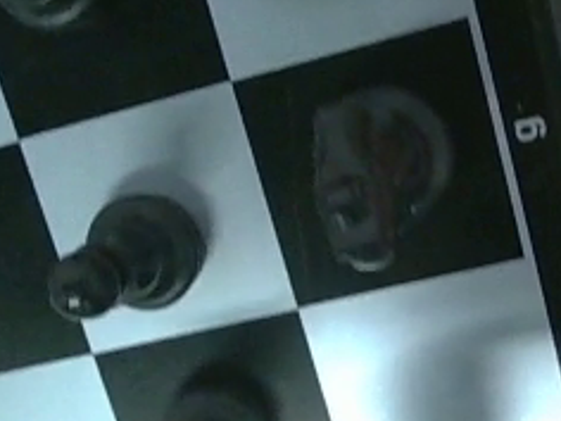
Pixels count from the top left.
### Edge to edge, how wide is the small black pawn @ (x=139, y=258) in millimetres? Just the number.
14

